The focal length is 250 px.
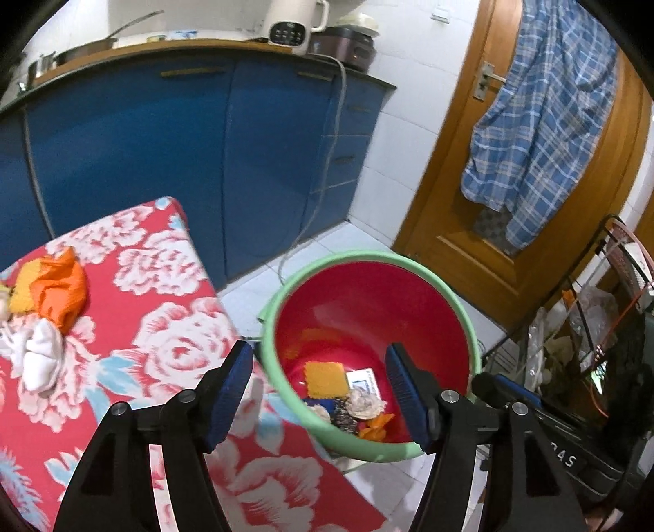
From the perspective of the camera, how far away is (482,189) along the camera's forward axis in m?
0.766

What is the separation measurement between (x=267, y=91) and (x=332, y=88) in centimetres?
27.4

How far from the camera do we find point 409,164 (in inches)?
39.99

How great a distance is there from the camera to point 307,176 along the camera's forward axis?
876mm

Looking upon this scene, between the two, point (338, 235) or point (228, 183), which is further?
point (338, 235)

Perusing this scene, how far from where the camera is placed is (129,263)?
0.216 metres

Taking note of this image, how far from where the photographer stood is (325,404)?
383 mm

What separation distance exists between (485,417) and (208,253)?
0.781 metres

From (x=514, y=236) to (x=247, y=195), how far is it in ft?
3.332

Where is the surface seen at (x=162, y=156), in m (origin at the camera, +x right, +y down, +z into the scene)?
(-0.346, -0.269, 0.419)

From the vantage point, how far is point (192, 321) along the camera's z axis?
19.2cm

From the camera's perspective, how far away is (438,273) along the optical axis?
3.783 feet

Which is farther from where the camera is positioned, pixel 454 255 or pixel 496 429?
pixel 454 255

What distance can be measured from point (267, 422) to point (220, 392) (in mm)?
92

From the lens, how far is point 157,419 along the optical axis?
6.3cm

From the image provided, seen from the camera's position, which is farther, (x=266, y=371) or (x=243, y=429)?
(x=266, y=371)

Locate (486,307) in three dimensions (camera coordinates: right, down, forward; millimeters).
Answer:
(819, 135, 1054)

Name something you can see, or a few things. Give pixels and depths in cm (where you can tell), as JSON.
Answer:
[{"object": "wooden door", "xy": [458, 213], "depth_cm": 95.7}, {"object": "crumpled white paper ball", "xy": [364, 403], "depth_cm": 36.4}, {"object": "orange square cloth", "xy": [326, 379], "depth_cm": 42.4}, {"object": "wire rack", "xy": [593, 327]}, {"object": "small printed card", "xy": [362, 379], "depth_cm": 43.7}, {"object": "white tissue wad", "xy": [39, 360]}]
